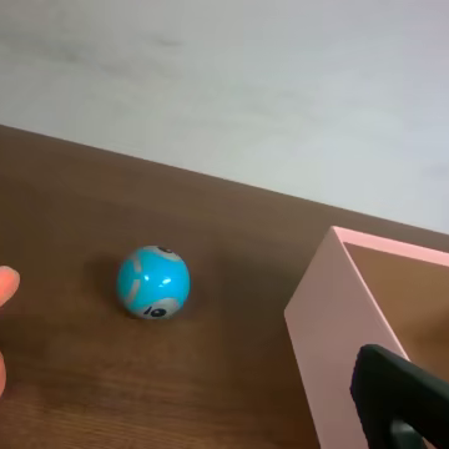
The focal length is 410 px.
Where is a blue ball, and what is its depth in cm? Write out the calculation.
Position in the image: (154, 284)
Edge pixels: (153, 246), (153, 318)
Size in pixels = 318 - 246 = 72 px
True size: about 5.7 cm
Distance from the camera = focal length * true size / size in pixels = 410 * 5.7 / 72 = 32.5 cm
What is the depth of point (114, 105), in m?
0.580
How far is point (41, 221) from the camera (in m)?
0.422
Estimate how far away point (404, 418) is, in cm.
7.7
